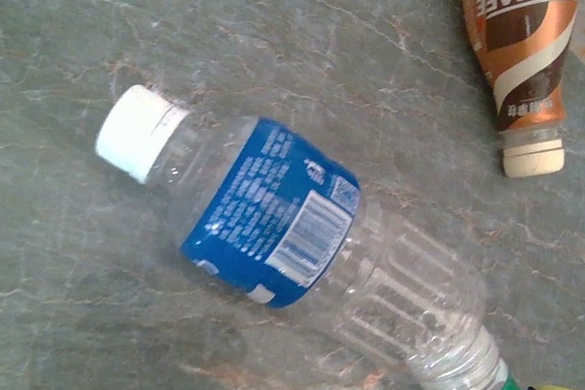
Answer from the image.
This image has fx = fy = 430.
Query: By the rule that equal-sized things look smaller with distance, which of two equal-sized objects at these positions would seem largest, the brown bottle at (520, 27) or the ribbed white cap at (142, 120)?
Result: the ribbed white cap
Query: If the gripper were lined up over the blue-labelled bottle at (271, 216) but meant to reach the ribbed white cap at (142, 120), which way should it shift in the image, right or left?
Result: left
Query: Which side edge of the image does the brown bottle at (520, 27) fail to be nearer to than the blue-labelled bottle at (271, 216), left or right?
Result: left
Query: If the arm picks up the ribbed white cap at (142, 120) and sets it down on the brown bottle at (520, 27), is its sideways motion in the image rightward?
Result: yes
Query: If the brown bottle at (520, 27) and the blue-labelled bottle at (271, 216) were slid sideways until both sat on one line of sight from the camera, which would be hidden behind the other, the brown bottle at (520, 27) or the blue-labelled bottle at (271, 216)?
Result: the brown bottle
